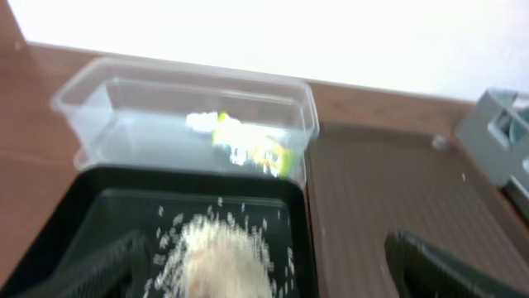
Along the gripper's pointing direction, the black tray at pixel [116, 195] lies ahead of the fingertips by 0.21 m.
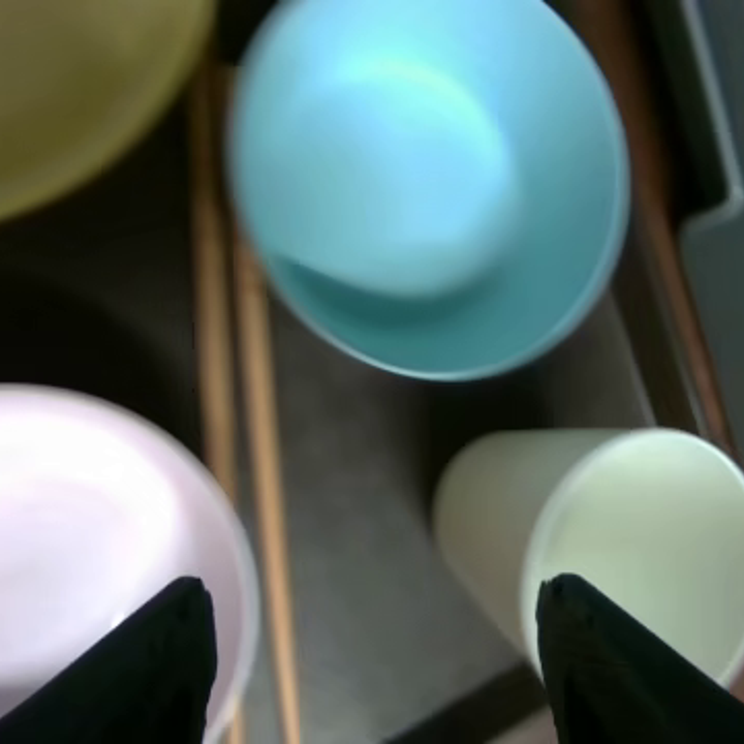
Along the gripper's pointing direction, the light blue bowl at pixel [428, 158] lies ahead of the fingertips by 0.17 m.
